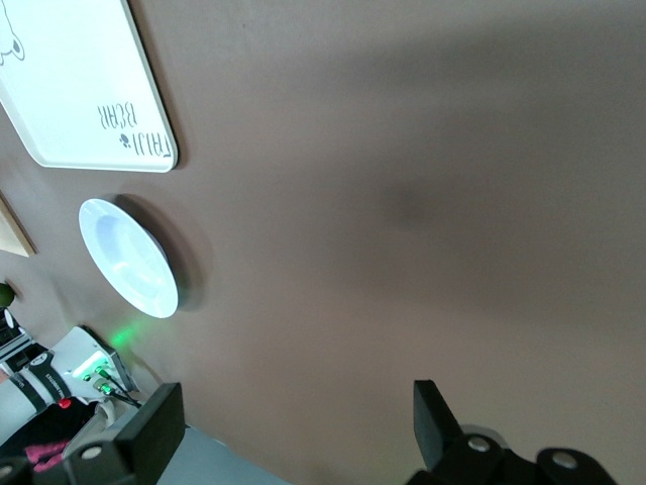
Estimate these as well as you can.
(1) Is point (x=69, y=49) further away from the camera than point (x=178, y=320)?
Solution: no
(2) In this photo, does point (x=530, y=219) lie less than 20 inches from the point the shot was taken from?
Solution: yes
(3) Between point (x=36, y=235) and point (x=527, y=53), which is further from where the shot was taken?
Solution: point (x=36, y=235)
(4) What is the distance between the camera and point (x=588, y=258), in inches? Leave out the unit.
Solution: 11.3
